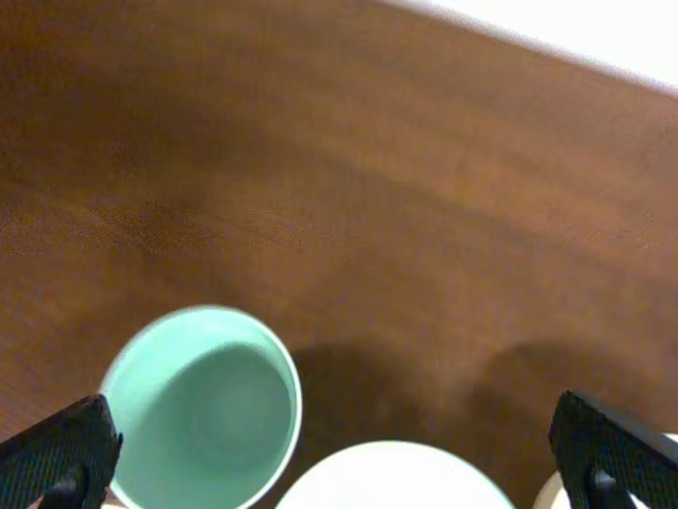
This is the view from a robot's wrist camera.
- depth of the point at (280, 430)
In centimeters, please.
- 24.5 cm
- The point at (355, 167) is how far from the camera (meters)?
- 0.309 m
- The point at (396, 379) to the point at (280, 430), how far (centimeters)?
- 7.0 cm
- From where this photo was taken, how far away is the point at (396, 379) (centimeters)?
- 26.0 cm
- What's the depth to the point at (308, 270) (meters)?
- 0.283 m
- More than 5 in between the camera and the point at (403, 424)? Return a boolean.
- true
